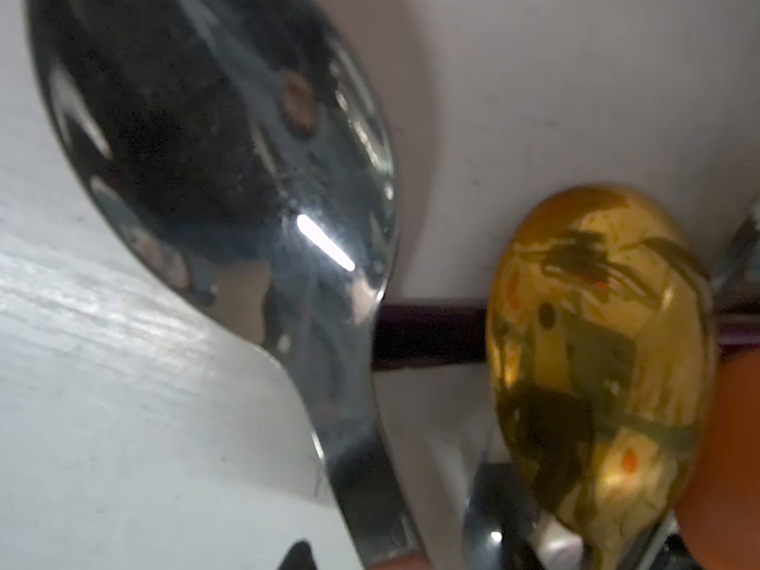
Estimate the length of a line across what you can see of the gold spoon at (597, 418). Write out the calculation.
True size ≈ 3.2 cm
Edges: (500, 427), (705, 409)
Size in the image = √((705 - 500)² + (427 - 409)²) = 206 px
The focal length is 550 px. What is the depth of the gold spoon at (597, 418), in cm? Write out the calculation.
Depth = focal length · true size / size in the image = 550 · 3.2 / 206 = 8.5 cm
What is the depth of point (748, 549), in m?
0.101
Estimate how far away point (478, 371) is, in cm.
10.0
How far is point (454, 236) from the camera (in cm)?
9.0
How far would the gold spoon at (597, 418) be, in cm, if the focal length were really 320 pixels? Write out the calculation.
Depth = focal length · true size / size in the image = 320 · 3.2 / 206 = 5.0 cm
